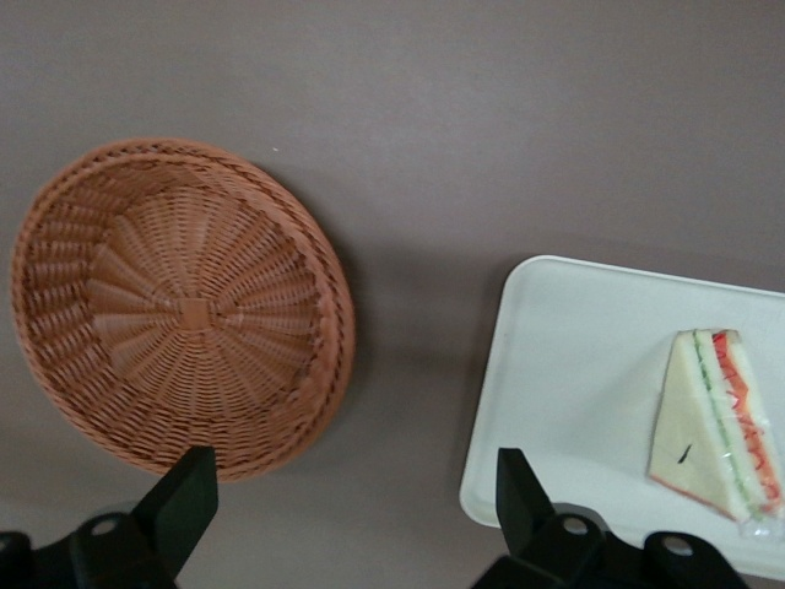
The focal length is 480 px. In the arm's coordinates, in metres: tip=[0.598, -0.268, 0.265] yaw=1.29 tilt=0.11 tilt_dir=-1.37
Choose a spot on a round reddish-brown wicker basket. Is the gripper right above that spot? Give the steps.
Round reddish-brown wicker basket: at (184, 312)
Where the gripper would land: (408, 296)
Error right in the image: about -0.202 m
Error up in the image: about -0.013 m
Image right, in the arm's axes = (cos(yaw), sin(yaw)) = (cos(1.29), sin(1.29)) = (0.277, 0.961)
Image up, in the arm's axes = (-sin(yaw), cos(yaw)) = (-0.961, 0.277)
Move = error right * image right + error up * image up = -0.202 * (0.277, 0.961) + (-0.013) * (-0.961, 0.277) = (-0.043, -0.198) m
New position = tip + move = (0.598, -0.268) + (-0.043, -0.198) = (0.555, -0.466) m
Distance to move = sqrt((-0.043)^2 + (-0.198)^2) = 0.203 m
Lined up (within 0.02 m)? 0.203 >= 0.02, so no
